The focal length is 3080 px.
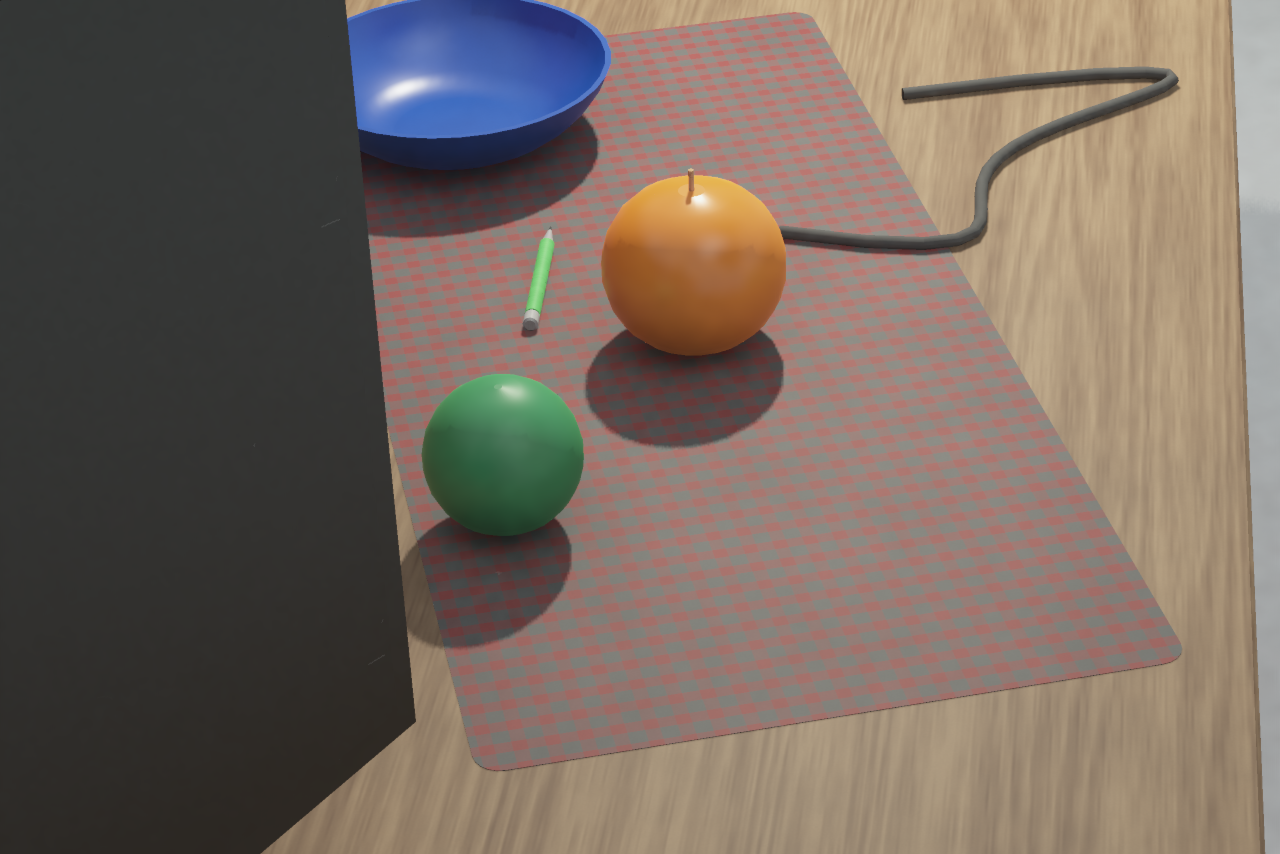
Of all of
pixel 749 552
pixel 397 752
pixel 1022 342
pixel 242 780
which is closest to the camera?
pixel 242 780

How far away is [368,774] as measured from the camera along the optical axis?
1.153 meters

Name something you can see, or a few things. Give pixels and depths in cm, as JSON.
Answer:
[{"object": "bowl", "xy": [470, 79], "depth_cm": 161.0}]

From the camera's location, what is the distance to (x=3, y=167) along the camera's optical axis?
78.6 centimetres

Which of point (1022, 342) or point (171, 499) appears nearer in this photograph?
point (171, 499)

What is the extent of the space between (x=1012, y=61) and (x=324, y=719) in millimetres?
760

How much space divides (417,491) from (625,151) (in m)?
0.309

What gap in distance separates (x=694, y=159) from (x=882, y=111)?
0.351 ft

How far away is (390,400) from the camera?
1.367m

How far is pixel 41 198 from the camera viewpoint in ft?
2.627

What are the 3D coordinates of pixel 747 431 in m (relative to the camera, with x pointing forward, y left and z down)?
(1.336, -0.047, 0.002)

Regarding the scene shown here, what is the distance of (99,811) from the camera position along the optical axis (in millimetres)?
898

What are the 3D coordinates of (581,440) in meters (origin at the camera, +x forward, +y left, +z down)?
(1.264, 0.024, 0.006)

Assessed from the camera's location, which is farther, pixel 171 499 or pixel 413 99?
pixel 413 99

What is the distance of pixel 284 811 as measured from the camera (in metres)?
0.978

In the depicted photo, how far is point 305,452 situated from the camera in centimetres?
92.9

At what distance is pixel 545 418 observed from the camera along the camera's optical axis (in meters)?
1.244

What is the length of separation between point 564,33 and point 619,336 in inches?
9.93
